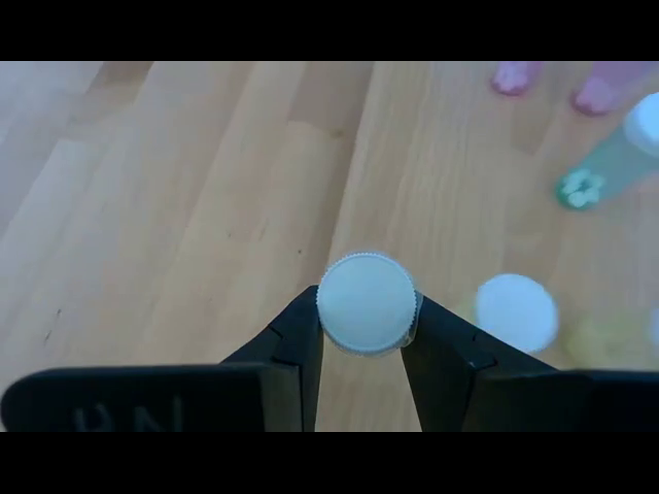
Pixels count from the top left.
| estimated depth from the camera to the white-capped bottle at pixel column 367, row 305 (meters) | 0.090 |
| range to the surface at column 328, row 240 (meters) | 0.237 |
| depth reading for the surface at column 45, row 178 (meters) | 0.270 |
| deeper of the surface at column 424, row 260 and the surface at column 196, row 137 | surface at column 196, row 137 |
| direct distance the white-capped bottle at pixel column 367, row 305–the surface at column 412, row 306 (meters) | 0.012 |
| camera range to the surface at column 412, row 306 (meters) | 0.088 |
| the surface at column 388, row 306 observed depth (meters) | 0.090 |
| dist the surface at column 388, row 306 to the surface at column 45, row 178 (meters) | 0.317 |
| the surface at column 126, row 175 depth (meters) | 0.266 |
